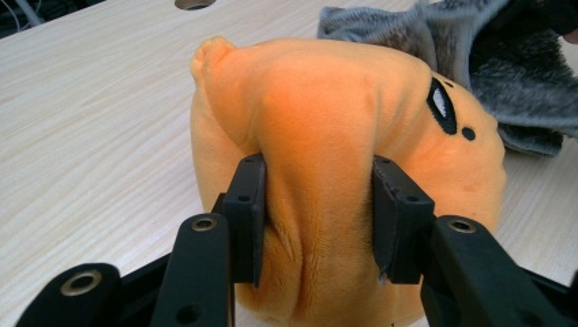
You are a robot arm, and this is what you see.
**Question:** How far away does the spot at (191, 199) sit from the point where this was shot?
**Answer:** 18.7 centimetres

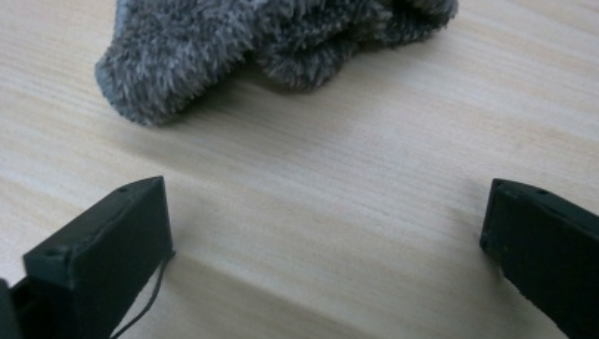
**Question:** How far away does the spot at (95, 103) sit from the point where this was shot?
**Answer:** 11.5 centimetres

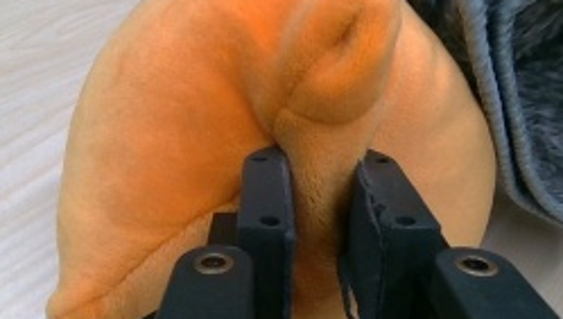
**Question:** How far away does the spot at (482, 157) sit from the point where this was shot?
**Answer:** 12.9 centimetres

